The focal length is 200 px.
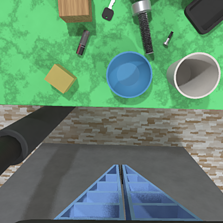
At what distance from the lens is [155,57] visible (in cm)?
42.6

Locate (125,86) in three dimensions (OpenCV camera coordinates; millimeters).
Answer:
(31, -54, 435)

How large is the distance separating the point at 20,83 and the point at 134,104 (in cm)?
25.9

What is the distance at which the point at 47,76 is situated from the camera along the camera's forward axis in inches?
15.87

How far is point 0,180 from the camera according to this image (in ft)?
3.96

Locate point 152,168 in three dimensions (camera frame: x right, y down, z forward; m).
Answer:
(0.179, 0.253, 0.884)

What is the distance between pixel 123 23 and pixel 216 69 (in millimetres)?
202

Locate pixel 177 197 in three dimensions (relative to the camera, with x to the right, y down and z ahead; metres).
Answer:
(0.228, 0.297, 0.692)

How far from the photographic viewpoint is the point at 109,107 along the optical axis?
1.10 metres

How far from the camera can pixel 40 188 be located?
0.72 meters

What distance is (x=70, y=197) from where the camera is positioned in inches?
26.63

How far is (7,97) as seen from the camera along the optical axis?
45.0 centimetres

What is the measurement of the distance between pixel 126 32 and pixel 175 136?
2.767 feet

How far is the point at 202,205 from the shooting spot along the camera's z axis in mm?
658

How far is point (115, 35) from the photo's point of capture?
1.371 ft

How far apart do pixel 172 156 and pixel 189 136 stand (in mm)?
192
